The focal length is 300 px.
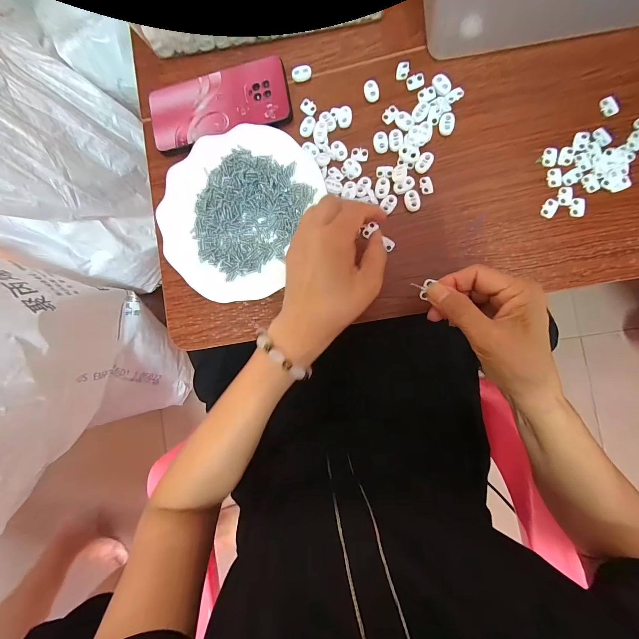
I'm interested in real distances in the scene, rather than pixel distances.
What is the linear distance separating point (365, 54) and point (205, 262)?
29.5cm

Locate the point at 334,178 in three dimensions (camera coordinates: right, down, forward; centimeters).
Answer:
(1.7, -15.6, 33.0)

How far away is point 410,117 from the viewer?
321mm

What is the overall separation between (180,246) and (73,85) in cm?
46.6

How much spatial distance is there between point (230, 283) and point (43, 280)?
44.8cm

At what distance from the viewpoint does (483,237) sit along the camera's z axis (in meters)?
0.32

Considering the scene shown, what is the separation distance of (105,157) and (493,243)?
25.48 inches

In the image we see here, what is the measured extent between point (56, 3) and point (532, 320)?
3.204 ft

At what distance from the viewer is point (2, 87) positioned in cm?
44.1

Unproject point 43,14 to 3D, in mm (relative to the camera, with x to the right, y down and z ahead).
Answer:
(-545, -601, 586)

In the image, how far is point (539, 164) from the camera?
30.7cm

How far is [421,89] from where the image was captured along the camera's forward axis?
324mm

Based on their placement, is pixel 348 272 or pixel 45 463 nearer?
pixel 348 272

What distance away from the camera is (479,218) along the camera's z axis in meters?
0.32

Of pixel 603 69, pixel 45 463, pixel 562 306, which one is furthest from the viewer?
pixel 562 306

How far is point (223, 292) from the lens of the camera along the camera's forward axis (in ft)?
1.06

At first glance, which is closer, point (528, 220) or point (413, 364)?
point (528, 220)

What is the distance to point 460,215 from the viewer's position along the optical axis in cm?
31.7

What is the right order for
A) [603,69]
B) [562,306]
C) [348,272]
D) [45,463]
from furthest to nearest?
[562,306] → [45,463] → [603,69] → [348,272]

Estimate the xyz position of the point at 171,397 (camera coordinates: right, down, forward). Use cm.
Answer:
(-39.2, 20.7, 78.5)

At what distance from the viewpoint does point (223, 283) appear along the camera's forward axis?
32.7 cm

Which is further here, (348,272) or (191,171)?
(191,171)

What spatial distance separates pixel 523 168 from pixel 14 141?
0.68m
